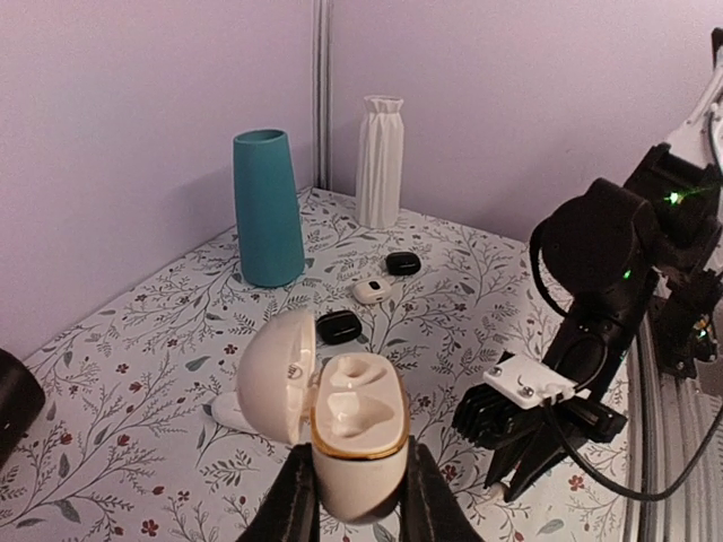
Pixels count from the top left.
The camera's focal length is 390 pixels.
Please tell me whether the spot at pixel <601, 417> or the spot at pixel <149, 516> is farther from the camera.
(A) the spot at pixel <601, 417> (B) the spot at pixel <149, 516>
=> (B)
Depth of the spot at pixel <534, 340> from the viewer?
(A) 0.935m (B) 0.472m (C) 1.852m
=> (B)
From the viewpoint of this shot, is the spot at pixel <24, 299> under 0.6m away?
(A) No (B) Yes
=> (B)
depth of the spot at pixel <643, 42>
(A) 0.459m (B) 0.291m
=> (A)
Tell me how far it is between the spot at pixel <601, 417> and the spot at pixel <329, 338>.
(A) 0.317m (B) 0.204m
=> (A)
